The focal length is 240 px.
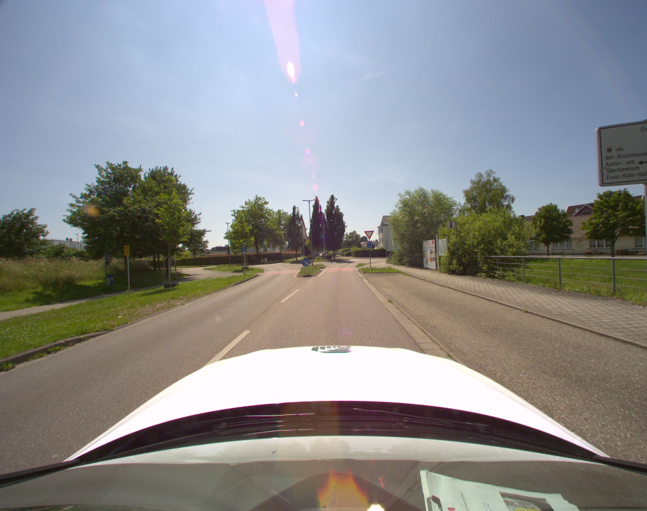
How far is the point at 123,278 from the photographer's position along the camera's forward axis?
80.0 feet

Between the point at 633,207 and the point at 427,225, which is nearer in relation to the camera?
the point at 427,225

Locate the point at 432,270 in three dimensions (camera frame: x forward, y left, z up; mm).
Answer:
(16393, -7057, -1099)

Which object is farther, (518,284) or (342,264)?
(342,264)

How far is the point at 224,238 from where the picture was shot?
55.0 metres

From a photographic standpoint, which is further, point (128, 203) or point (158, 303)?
point (128, 203)

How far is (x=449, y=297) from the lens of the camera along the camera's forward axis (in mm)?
7699

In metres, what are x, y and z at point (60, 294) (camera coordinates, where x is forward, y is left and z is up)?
(16.43, 18.13, -2.70)

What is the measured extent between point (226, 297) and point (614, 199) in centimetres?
4250

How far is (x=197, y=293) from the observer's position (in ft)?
37.6

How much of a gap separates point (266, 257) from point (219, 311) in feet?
198

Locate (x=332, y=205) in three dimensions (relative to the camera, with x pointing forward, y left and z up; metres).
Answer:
(43.24, -0.87, 8.60)

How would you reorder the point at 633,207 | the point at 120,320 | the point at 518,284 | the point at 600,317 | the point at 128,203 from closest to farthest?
the point at 600,317 → the point at 120,320 → the point at 518,284 → the point at 128,203 → the point at 633,207

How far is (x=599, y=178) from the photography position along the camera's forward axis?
5031 mm

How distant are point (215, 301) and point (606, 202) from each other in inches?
1700

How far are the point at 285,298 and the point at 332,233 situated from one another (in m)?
33.9

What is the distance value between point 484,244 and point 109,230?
26.8 meters

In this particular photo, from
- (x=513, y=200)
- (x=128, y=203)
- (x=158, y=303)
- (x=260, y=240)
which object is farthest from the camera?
(x=260, y=240)

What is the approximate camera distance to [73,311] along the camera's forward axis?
9.38 meters

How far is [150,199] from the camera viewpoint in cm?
2218

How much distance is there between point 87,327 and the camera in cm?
556

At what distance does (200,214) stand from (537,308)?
107ft

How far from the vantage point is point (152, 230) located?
69.0 feet
